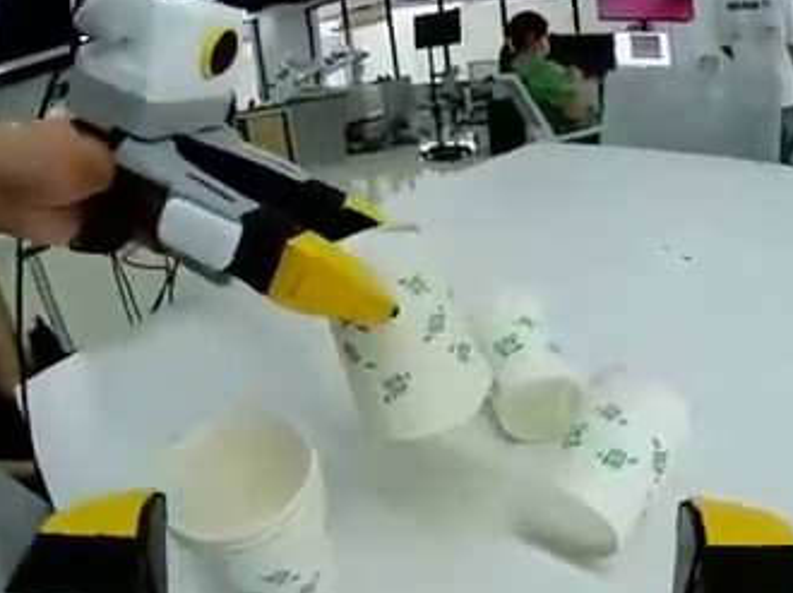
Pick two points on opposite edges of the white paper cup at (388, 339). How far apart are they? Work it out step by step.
Real size ~ 5.6 cm
Edge pixels: (341, 363), (455, 306)
Size in the image = sqrt((455 - 341)**2 + (363 - 306)**2) = 127 px
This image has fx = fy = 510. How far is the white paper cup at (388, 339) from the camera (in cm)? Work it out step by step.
Distance = focal length * real size / size in the image = 510 * 5.6 / 127 = 22.5 cm
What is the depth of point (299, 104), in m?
4.732
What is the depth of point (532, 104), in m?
2.171
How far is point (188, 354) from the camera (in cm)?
47.3
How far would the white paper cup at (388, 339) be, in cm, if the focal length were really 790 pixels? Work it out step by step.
Distance = focal length * real size / size in the image = 790 * 5.6 / 127 = 34.8 cm
